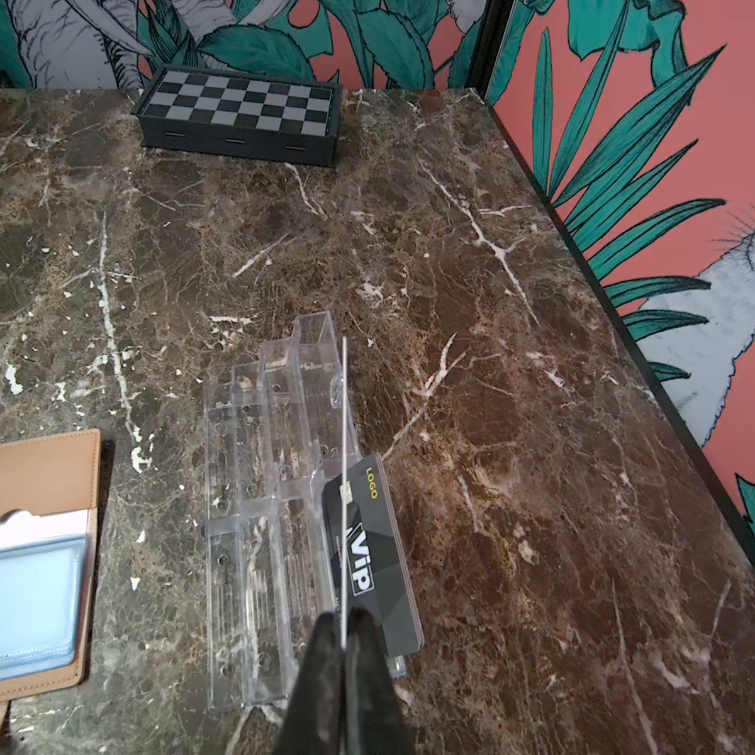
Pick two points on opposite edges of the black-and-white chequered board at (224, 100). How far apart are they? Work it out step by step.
True size ≈ 22.2 cm
Endpoints: (155, 92), (328, 112)
Size in pixels = √((328 - 155)² + (112 - 92)²) = 174 px
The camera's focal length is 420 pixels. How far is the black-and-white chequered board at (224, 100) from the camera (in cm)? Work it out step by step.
Depth = focal length · true size / size in pixels = 420 · 22.2 / 174 = 53.6 cm
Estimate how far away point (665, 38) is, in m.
0.396
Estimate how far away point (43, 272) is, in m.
0.421
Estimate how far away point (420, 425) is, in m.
0.359
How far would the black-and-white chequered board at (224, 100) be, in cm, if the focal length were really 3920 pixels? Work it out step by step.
Depth = focal length · true size / size in pixels = 3920 · 22.2 / 174 = 500.1 cm
